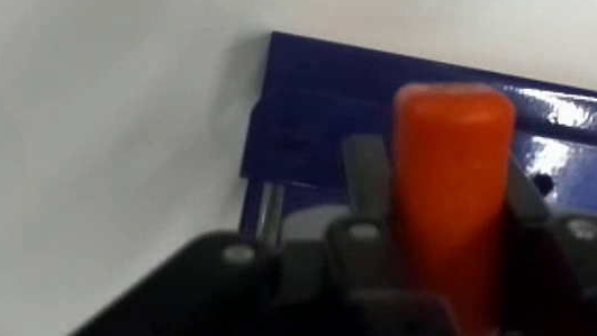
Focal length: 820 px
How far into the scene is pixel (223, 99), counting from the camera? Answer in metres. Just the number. 0.290
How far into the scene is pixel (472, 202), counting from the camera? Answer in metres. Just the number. 0.137
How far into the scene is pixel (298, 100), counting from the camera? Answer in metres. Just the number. 0.231
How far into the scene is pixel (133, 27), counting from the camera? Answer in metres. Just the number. 0.287
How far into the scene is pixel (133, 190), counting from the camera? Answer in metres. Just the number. 0.292
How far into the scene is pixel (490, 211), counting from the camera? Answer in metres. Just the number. 0.139
